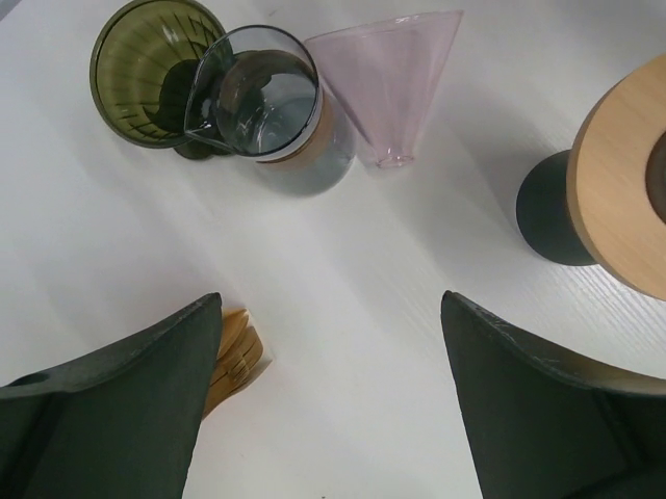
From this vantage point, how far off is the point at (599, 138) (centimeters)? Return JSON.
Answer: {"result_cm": 19}
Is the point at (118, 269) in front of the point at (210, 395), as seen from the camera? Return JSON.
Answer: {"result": false}
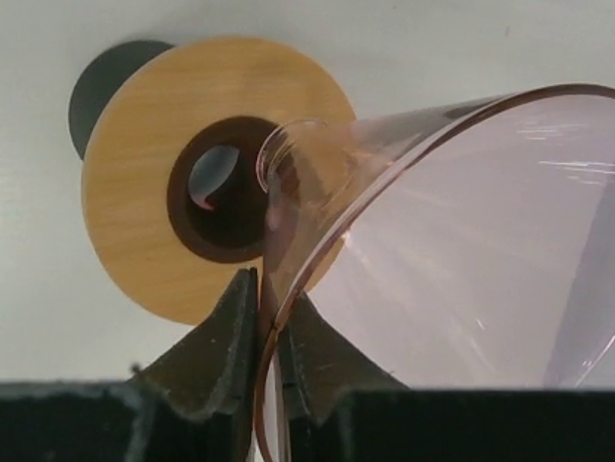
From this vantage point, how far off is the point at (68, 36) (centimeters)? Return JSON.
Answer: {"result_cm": 31}
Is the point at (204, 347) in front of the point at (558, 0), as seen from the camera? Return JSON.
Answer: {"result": true}
